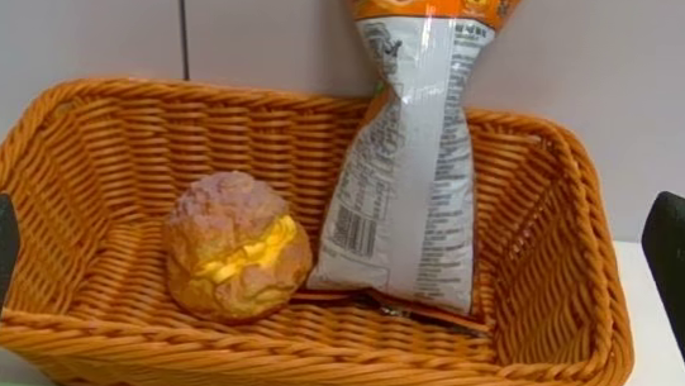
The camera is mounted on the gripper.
**Question:** What is the distance between the camera and the point at 332,13? No need to be exact.
**Answer:** 17 inches

**Question:** Which one's nearer, the point at 400,153 or the point at 157,267?
**Answer:** the point at 400,153

**Question:** Can you tell how far the point at 163,33 is from the camera? No need to be exact.
**Answer:** 18 inches

**Question:** Could you estimate how far the point at 265,310 is from the camera? No need to be exact.
**Answer:** 16 inches

**Question:** What distance separates the point at 163,33 from the point at 595,153? No need to be exact.
**Answer:** 10 inches

**Question:** Estimate how far from the lens the point at 474,270 is. No need to be exact.
**Answer:** 17 inches

**Question:** What's the depth of the point at 595,153 in this frame? No need to be exact.
**Answer:** 19 inches

